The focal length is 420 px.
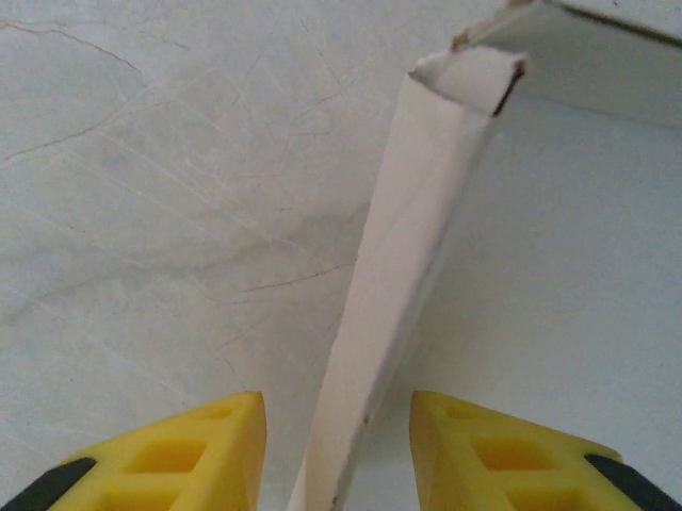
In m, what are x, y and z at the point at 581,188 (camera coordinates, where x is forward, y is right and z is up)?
(0.118, 0.070, 0.019)

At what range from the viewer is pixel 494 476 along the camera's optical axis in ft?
0.193

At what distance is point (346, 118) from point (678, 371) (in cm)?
14.1

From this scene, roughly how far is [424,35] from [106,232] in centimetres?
12.4

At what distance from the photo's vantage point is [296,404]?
0.137m

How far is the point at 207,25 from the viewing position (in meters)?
0.135

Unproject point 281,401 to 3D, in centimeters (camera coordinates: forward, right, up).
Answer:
(13.7, -1.7, -4.8)

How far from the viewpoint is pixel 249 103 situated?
0.136 metres

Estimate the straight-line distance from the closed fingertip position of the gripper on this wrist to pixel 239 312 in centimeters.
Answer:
5.6

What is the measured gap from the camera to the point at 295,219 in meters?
0.138

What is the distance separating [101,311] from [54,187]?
0.135 feet

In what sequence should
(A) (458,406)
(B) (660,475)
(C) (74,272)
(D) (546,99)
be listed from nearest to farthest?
1. (A) (458,406)
2. (D) (546,99)
3. (C) (74,272)
4. (B) (660,475)

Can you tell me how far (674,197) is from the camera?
0.413 ft

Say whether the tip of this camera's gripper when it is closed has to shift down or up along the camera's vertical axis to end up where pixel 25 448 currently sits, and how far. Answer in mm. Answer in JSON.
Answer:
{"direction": "down", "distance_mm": 24}

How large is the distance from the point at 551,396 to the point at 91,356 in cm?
14.5

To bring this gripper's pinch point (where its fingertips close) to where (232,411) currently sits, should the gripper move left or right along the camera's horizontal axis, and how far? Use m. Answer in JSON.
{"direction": "left", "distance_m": 0.020}

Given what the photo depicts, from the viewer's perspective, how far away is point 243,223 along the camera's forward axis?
5.35 inches

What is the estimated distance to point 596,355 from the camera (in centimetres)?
13.1

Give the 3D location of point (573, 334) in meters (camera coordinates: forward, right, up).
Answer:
(0.127, 0.073, -0.024)

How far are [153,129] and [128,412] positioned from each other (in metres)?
0.091

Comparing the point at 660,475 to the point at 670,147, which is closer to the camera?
the point at 670,147

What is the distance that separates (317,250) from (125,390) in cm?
7.5

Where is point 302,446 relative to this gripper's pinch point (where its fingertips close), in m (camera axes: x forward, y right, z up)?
(0.045, -0.012, -0.028)

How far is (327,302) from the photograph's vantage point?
13.9 centimetres

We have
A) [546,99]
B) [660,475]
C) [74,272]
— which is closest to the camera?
[546,99]

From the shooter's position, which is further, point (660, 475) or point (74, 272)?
point (660, 475)
